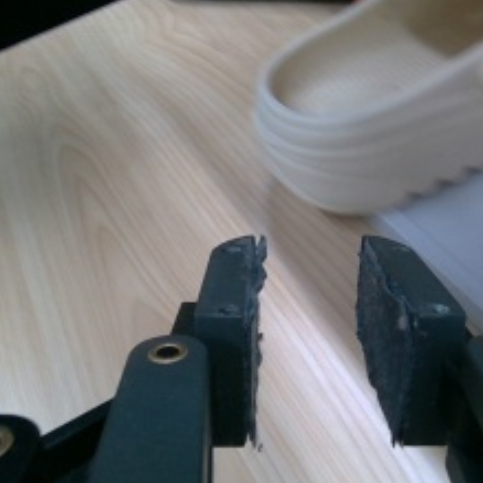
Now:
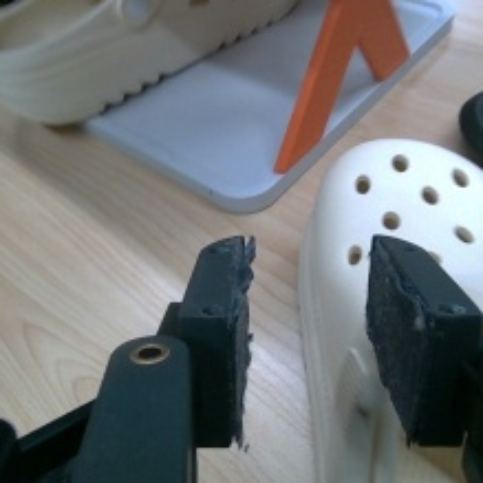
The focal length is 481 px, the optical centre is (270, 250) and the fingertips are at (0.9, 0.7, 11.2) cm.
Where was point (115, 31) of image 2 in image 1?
[464, 101]
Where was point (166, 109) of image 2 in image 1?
out of view
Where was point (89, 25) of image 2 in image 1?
[433, 91]
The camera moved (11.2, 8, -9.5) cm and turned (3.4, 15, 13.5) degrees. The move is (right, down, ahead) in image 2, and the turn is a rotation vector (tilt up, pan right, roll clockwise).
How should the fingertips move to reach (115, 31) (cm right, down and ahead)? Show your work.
Same point in image 1: (464, 101)
Lens distortion: small
With the camera's turn undone = (464, 101) rotated by (-3.4, -15, -13.5) degrees = (295, 115)
Shift in x = 295 - 115 = 180 px
Pixels from centre = 295 - 270 = 25 px
Depth = (focal length * move right - pixels from centre * move ahead) / shift = (481 * 11.2 - 25 * (-9.5)) / 180 = (5387.2 - (-237.5)) / 180 = 5624.7 / 180 = 31.2 cm
Right of the camera = (x - centre x) * depth / focal length = (115 - 270) * 31.2 / 481 = -10.1 cm
Down from the camera = (y - centre y) * depth / focal length = (31 - 250) * 31.2 / 481 = -14.2 cm
Offset = (right, down, depth) - fingertips = (-10.1, -14.2, 31.2) - (0.9, 0.7, 11.2) = (-11.0, -14.9, 20.0) cm
Between the fingers? no
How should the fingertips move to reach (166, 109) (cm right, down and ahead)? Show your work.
Same point in image 1: out of view, so can't triangulate
Estimated depth ~ 33.2 cm
Right of the camera = (x - centre x) * depth / focal length = (166 - 270) * 33.2 / 481 = -7.2 cm
Down from the camera = (y - centre y) * depth / focal length = (109 - 250) * 33.2 / 481 = -9.7 cm
Offset = (right, down, depth) - fingertips = (-7.2, -9.7, 33.2) - (0.9, 0.7, 11.2) = (-8.1, -10.4, 22.0) cm
Between the fingers? no
